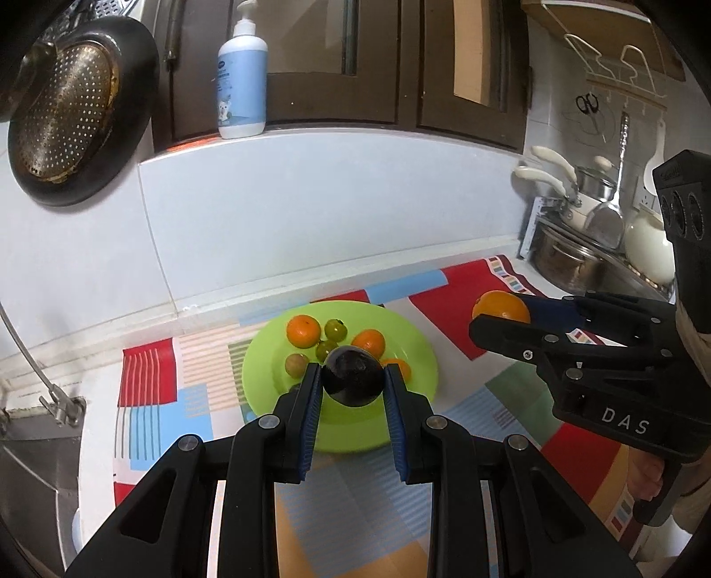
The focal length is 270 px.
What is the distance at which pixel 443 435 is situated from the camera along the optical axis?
0.231 feet

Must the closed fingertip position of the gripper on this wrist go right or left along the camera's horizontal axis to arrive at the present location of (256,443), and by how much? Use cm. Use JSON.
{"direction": "left", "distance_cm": 2.7}

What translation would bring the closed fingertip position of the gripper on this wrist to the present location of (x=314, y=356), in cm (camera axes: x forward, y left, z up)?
(18.7, 4.5, -3.0)

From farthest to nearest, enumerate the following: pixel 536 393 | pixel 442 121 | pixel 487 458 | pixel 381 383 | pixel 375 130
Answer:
pixel 442 121 > pixel 375 130 > pixel 536 393 > pixel 381 383 > pixel 487 458

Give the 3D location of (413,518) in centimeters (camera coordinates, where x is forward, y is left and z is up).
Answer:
(17.1, -5.1, -18.1)

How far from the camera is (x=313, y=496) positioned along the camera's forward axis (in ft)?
0.62

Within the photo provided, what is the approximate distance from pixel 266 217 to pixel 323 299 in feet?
0.47

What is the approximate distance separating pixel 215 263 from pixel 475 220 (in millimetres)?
453

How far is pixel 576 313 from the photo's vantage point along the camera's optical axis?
0.11 m

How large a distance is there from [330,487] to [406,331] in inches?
8.15

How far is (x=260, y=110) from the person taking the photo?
24.3 cm

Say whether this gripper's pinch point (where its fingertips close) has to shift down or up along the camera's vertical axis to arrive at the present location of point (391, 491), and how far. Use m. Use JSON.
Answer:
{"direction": "down", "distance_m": 0.129}

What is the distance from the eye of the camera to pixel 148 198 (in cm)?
22.5

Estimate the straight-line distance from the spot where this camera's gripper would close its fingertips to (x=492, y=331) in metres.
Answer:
0.07

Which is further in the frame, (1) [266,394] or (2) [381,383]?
(1) [266,394]

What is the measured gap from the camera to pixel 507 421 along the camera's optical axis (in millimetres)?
244

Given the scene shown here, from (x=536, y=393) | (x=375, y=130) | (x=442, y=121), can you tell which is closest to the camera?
(x=536, y=393)

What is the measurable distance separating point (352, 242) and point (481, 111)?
39.8 cm

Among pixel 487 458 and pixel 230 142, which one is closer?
pixel 487 458

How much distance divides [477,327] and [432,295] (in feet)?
1.01

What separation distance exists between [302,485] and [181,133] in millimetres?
418

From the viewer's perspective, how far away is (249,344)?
0.31 metres

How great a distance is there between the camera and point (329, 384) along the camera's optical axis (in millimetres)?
111

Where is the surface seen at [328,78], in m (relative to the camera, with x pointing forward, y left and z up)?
(0.288, 0.033, 0.313)

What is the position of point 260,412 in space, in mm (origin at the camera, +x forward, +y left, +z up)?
(235, 88, -106)

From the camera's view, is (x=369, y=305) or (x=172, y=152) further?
(x=369, y=305)

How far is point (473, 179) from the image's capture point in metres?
0.41
